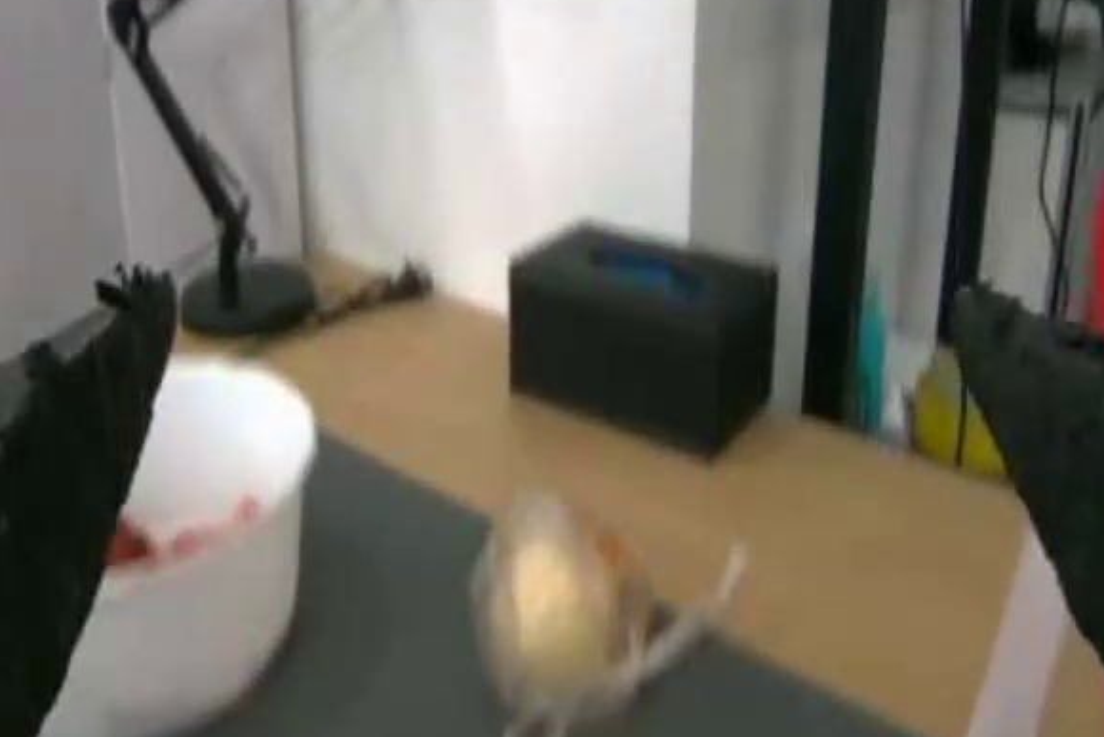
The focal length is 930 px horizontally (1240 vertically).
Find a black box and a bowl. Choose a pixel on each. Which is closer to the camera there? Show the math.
Black box: pixel (636, 332), depth ≈ 76.2 cm
Bowl: pixel (179, 633), depth ≈ 48.7 cm
Comparison: 48.7 < 76.2
Closer: bowl
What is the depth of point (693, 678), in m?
0.552
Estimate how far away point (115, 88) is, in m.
1.348
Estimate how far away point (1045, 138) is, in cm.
161.8
